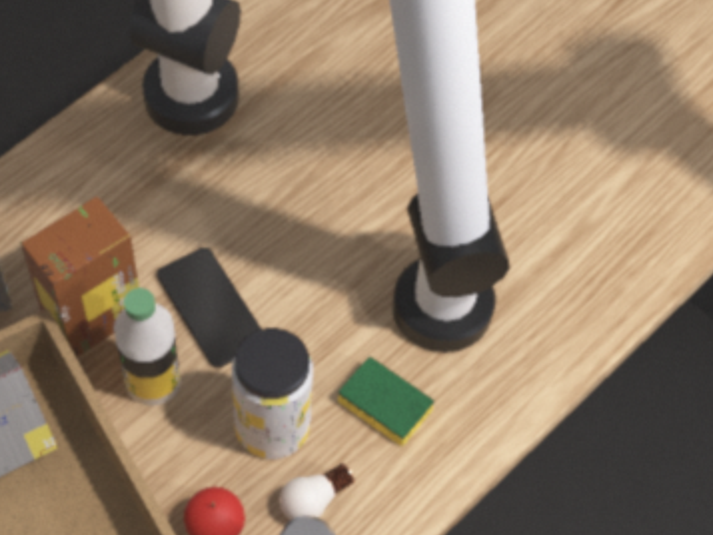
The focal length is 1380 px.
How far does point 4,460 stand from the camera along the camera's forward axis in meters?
1.35

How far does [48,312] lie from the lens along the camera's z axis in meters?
1.41

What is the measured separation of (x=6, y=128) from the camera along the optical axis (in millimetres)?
2720

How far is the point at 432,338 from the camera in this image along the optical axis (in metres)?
1.47

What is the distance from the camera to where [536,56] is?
1.72m

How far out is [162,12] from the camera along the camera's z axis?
1484 mm

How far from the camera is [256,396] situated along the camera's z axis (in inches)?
51.29
